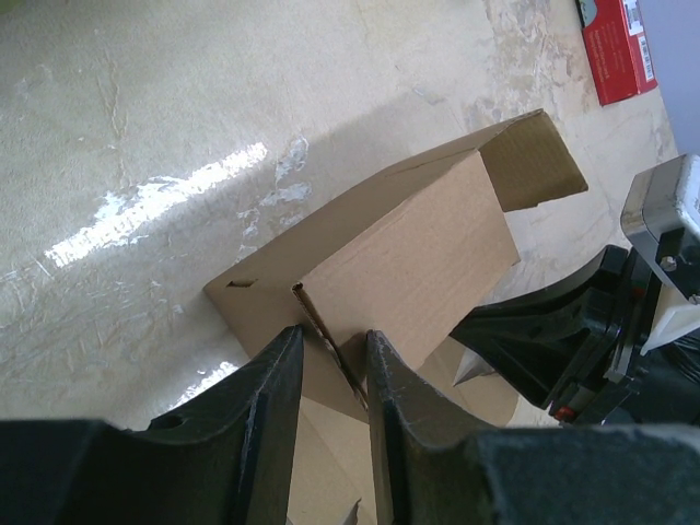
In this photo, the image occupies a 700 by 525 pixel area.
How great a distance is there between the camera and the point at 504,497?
0.030 meters

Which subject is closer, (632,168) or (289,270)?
(289,270)

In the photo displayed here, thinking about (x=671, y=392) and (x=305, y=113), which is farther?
(x=305, y=113)

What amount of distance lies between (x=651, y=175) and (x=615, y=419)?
0.132 m

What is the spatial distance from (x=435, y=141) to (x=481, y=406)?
0.668ft

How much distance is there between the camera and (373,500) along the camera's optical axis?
10.38 inches

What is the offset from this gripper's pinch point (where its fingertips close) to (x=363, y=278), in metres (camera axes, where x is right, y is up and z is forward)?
(0.010, 0.020, 0.000)

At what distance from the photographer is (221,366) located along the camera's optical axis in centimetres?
21.8

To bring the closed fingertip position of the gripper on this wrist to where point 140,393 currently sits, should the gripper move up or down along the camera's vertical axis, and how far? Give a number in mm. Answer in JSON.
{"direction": "down", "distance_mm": 35}

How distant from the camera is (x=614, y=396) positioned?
206 millimetres

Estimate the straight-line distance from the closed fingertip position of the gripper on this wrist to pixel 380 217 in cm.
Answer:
4.7

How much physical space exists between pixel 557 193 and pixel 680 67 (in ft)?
1.643

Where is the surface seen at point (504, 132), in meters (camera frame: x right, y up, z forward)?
(0.082, 0.074, 0.236)

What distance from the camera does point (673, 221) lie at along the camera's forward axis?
0.498 ft

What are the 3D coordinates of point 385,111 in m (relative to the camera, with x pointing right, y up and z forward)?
(0.019, 0.105, 0.288)

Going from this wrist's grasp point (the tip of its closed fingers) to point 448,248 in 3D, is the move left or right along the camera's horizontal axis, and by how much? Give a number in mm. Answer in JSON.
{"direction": "right", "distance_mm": 45}

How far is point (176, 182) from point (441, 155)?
13.2 cm

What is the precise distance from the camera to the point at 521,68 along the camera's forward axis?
380 millimetres

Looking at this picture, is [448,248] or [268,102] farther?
[268,102]

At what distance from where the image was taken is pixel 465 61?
13.27 inches

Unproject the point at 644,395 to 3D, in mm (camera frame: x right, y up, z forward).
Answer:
(144, -65, 211)

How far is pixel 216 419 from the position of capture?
0.073m

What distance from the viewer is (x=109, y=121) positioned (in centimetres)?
19.4

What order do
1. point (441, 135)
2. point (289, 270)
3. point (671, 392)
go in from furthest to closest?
point (441, 135) → point (671, 392) → point (289, 270)

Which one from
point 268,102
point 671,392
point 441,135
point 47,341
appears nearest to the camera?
point 47,341

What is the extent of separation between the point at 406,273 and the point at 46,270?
15.1 cm

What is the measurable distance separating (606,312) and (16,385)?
0.845 ft
